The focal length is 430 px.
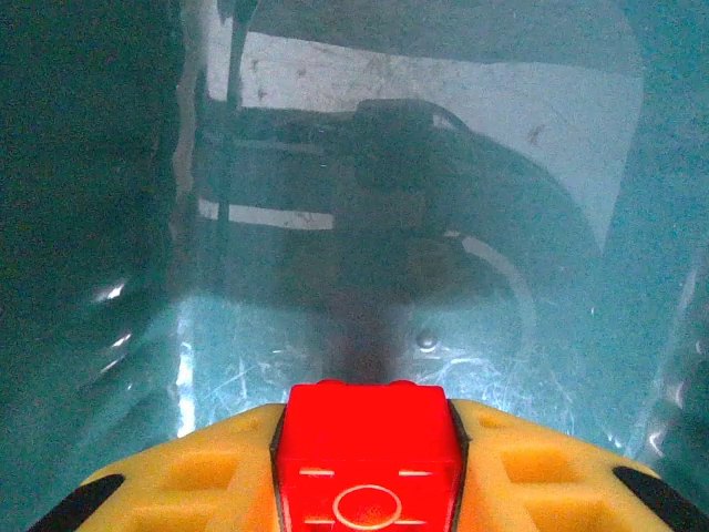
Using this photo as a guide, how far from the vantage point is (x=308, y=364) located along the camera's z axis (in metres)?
0.12

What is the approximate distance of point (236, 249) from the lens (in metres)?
0.11

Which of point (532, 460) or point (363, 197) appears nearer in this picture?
point (532, 460)

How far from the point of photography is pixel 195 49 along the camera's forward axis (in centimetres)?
9.5

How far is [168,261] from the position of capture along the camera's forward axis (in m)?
0.10

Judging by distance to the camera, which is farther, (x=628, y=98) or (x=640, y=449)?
(x=640, y=449)

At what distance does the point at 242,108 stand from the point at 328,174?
2.5 centimetres

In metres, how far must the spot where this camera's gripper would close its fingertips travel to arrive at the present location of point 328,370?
0.03

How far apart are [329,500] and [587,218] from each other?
86mm

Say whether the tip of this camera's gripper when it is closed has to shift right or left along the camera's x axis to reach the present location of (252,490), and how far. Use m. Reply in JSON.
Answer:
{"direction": "left", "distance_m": 0.017}

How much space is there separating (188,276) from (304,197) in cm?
3.5

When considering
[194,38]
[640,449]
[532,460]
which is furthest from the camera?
[640,449]

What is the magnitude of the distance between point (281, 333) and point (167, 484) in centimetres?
5.5

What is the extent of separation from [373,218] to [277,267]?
28mm

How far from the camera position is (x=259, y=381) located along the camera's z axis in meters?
0.12

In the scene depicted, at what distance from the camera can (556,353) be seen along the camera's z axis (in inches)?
4.51

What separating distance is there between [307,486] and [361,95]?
0.269 feet

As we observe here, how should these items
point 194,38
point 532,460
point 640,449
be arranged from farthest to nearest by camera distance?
point 640,449 > point 194,38 > point 532,460

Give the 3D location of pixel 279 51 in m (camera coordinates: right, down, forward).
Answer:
(-0.018, -0.049, 0.097)

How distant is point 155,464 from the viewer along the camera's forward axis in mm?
66

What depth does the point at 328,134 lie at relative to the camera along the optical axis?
0.10 m

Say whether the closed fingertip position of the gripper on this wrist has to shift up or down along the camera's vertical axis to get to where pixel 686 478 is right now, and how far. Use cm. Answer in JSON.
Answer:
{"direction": "down", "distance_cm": 2.1}

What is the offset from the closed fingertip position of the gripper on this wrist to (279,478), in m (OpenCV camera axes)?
(-0.015, 0.002, -0.019)

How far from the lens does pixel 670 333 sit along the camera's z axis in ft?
0.36

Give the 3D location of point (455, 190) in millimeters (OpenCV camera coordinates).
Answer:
(24, -19, 105)

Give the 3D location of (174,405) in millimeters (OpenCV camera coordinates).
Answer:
(-48, 36, 113)
